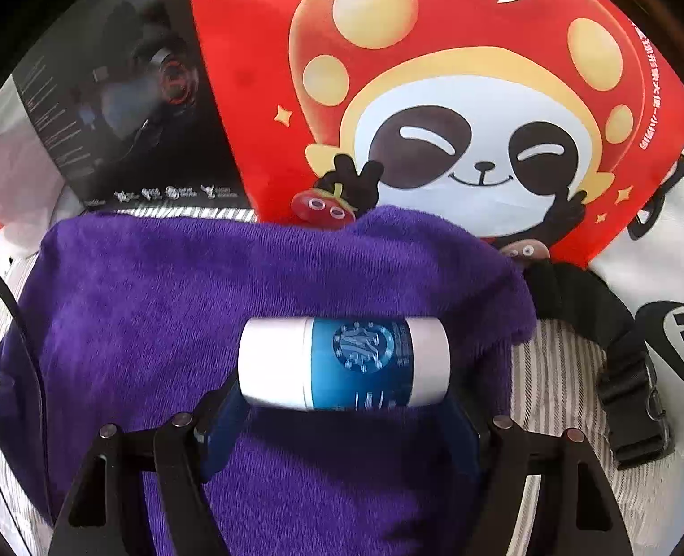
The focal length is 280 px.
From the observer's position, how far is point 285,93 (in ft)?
0.286

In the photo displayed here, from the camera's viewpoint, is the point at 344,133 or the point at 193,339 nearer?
the point at 344,133

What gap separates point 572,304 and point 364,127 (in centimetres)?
15.0

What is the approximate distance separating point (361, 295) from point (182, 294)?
10.1 cm

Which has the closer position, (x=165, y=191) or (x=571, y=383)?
(x=571, y=383)

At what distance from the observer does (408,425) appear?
108mm

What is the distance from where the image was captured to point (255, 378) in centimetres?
9.0

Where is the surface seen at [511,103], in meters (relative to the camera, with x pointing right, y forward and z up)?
(0.060, 0.070, 0.063)

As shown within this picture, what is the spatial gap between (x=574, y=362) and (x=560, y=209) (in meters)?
0.097

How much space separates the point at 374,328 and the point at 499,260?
0.058 metres

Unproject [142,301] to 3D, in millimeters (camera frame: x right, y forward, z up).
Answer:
(-124, 138, -13)

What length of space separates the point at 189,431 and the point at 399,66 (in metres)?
0.135

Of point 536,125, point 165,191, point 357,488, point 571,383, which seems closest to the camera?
point 536,125

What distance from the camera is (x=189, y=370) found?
0.394ft

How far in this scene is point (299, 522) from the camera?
8.6 centimetres

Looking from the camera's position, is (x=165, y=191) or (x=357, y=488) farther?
(x=165, y=191)

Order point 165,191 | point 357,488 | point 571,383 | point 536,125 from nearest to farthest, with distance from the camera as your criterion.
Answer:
point 536,125
point 357,488
point 571,383
point 165,191

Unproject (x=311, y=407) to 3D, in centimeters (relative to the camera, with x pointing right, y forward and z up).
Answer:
(-1.1, 9.2, -4.7)

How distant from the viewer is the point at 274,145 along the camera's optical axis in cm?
11.0

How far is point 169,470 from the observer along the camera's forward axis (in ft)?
0.160

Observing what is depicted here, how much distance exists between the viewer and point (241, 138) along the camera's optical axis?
0.111m

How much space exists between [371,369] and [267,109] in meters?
0.108

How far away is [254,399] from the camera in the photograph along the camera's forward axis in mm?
92
